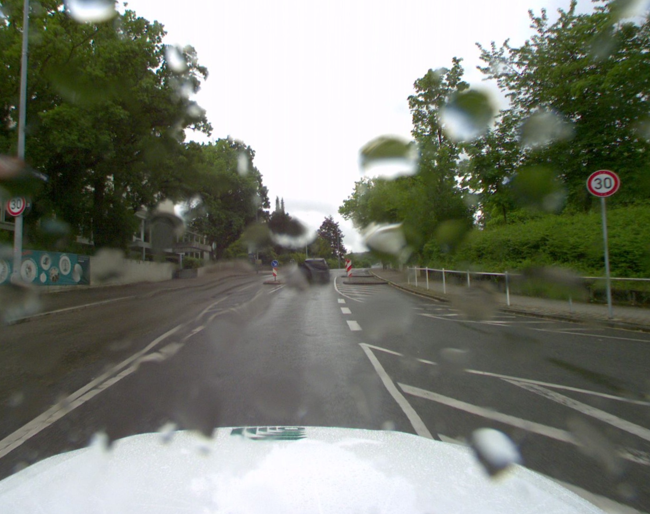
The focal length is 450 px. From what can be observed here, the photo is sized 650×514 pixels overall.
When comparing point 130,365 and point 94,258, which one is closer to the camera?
point 130,365

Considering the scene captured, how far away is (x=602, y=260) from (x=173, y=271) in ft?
104

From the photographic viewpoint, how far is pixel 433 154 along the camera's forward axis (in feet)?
104

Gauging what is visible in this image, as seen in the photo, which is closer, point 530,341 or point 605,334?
point 530,341

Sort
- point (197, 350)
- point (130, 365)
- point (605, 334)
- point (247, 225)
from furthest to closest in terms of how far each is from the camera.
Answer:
point (247, 225) → point (605, 334) → point (197, 350) → point (130, 365)

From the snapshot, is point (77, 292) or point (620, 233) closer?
point (620, 233)

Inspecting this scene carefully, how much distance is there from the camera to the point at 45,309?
12331mm

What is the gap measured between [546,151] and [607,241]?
679 cm

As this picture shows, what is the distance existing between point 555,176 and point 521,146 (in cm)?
202

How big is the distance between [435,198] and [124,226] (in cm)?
1864

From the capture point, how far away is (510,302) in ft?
46.9

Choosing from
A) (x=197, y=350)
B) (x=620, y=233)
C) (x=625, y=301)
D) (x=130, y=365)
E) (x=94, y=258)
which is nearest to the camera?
(x=130, y=365)

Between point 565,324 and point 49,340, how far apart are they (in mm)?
10987

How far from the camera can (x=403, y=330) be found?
1000 centimetres

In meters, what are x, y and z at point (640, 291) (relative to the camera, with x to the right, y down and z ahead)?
(8.06, 0.89, 13.23)

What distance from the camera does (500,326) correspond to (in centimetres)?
1062

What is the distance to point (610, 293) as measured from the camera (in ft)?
45.3

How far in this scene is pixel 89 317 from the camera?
11.3 m

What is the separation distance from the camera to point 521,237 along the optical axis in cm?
1795

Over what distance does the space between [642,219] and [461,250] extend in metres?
8.34

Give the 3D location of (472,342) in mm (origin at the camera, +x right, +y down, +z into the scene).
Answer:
(2567, 1516, 8672)

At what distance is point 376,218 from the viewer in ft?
189

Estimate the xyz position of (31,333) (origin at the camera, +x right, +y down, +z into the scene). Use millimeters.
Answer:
(-6160, 1567, 8712)
